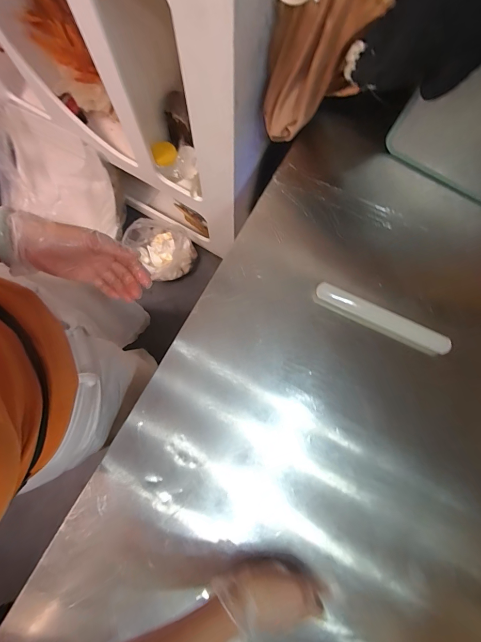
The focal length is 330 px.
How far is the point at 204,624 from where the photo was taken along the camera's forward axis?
373 mm

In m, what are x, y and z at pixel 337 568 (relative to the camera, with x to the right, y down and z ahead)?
(0.312, 0.794, 1.051)

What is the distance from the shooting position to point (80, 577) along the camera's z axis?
0.463 meters

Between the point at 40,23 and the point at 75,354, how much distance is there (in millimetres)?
942

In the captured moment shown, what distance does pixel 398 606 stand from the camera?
2.906 feet

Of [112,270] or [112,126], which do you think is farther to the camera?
[112,126]

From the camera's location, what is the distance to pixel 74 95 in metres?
0.952

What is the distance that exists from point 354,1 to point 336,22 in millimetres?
31

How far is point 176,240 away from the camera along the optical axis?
1357 millimetres

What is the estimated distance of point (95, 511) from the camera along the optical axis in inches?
18.95

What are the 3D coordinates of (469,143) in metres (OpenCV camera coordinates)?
(0.382, -0.296, 0.547)

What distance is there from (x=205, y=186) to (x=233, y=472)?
5.691 feet

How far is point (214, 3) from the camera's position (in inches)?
18.22

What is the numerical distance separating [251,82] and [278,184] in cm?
19.2

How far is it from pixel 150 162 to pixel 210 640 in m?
1.113

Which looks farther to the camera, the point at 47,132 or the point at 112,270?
the point at 47,132

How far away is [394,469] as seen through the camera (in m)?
1.393

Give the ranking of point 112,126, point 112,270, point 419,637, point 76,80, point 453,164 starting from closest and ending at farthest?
point 112,270, point 453,164, point 419,637, point 76,80, point 112,126

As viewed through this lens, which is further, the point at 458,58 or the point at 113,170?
the point at 113,170

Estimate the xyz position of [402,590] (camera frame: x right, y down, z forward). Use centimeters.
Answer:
(45.7, 75.6, 92.2)

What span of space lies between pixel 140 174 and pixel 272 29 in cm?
69.6

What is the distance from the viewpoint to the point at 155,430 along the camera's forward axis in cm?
165.5

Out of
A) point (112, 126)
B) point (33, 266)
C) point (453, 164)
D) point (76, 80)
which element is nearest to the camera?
point (33, 266)
